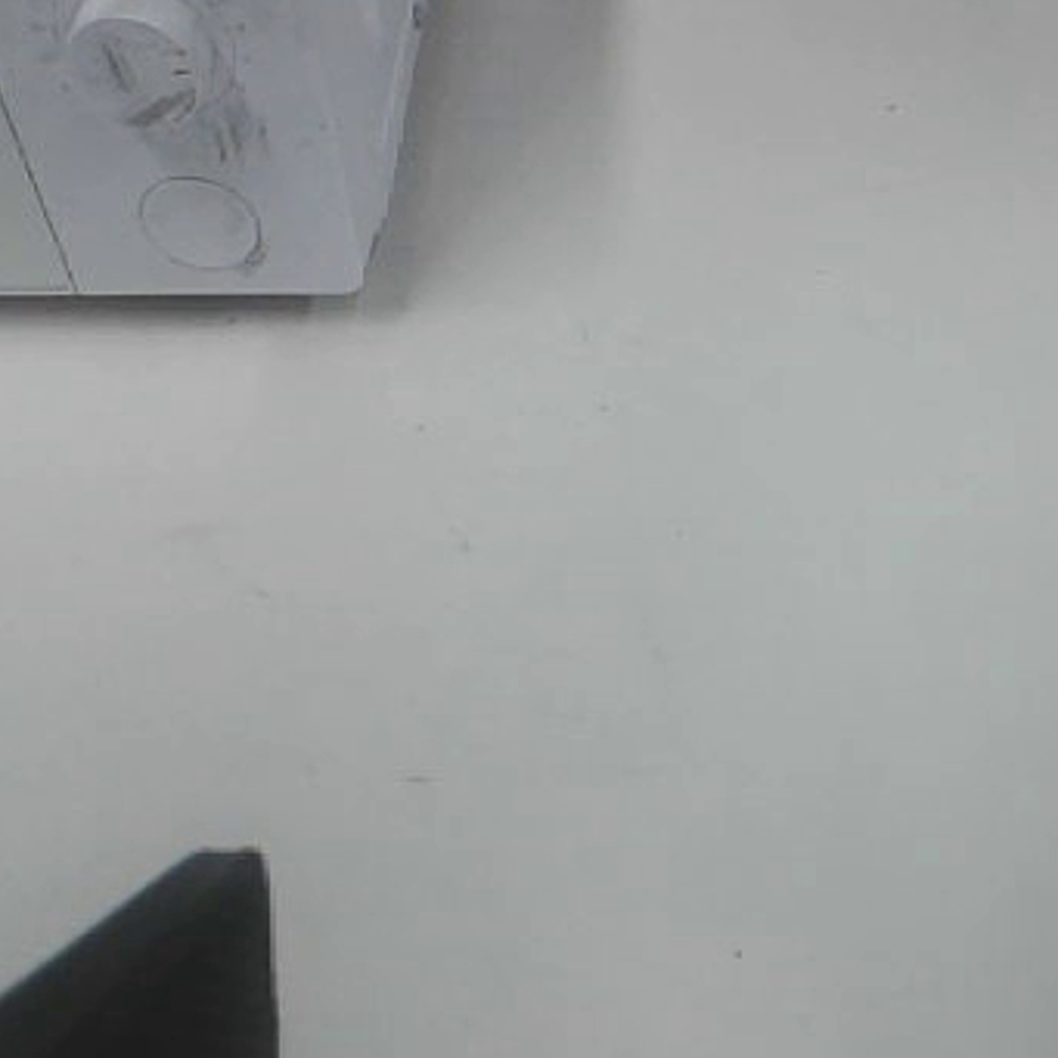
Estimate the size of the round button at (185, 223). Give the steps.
Physical span ≈ 3.5 cm
Opposite edges: (144, 223), (259, 223)
Apparent span = 259 - 144 = 115 px
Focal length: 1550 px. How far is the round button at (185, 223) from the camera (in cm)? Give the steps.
Depth = focal length · physical span / apparent span = 1550 · 3.5 / 115 = 47.2 cm
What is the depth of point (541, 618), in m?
0.444
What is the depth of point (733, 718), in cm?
42.2
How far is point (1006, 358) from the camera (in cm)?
51.7
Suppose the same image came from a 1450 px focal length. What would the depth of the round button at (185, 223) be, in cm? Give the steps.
Depth = focal length · physical span / apparent span = 1450 · 3.5 / 115 = 44.1 cm
